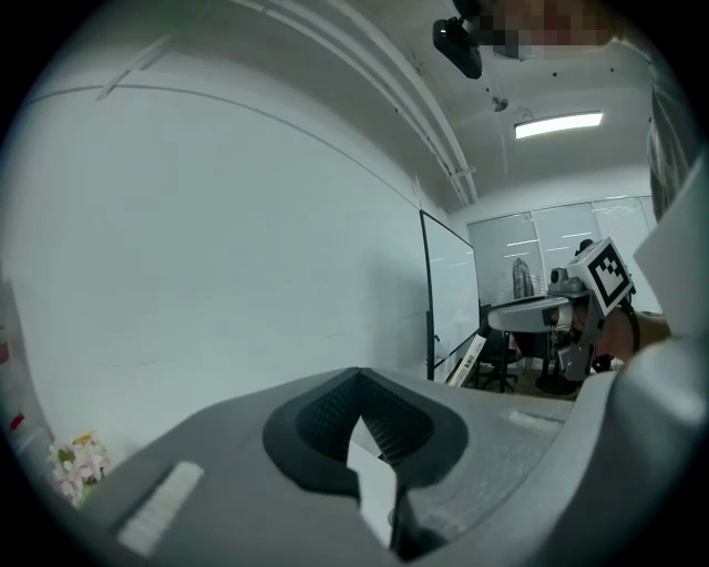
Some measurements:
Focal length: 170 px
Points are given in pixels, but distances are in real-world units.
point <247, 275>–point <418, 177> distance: 2.2 m
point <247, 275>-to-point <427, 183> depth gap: 1.5 m
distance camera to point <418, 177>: 1.9 m
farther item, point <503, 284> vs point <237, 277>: point <503, 284>
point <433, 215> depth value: 2.0 m
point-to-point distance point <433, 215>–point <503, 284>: 1.5 m
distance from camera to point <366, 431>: 0.8 m
